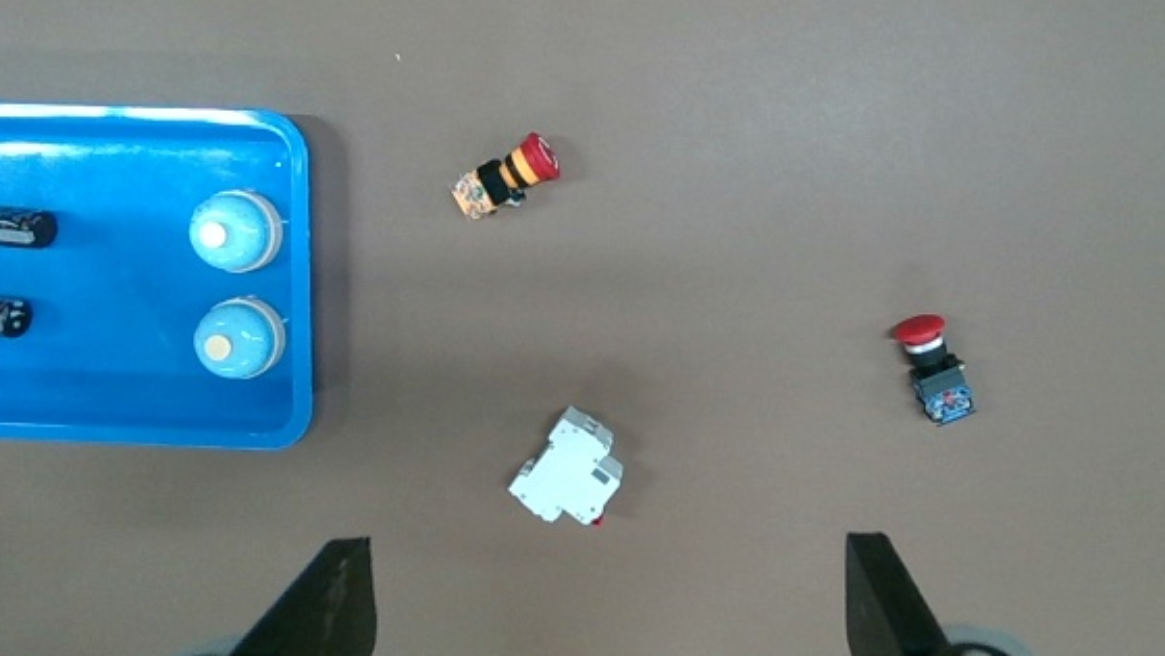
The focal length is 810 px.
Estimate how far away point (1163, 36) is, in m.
0.595
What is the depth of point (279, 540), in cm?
66.7
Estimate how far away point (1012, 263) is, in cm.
61.8
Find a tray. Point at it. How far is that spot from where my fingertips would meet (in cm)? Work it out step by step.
Where the fingertips would meet: pixel (609, 550), depth ≈ 16.4 cm
Tray: pixel (105, 367), depth ≈ 65.5 cm
Forward = object depth − fingertip depth = 65.5 − 16.4 = 49.1 cm
Right of the fingertips ≈ -44.6 cm
Down from the fingertips ≈ 3.1 cm
Straight-line distance = √(forward² + right² + down²) = √(49.1² + (-44.6)² + 3.1²) = 66.4 cm
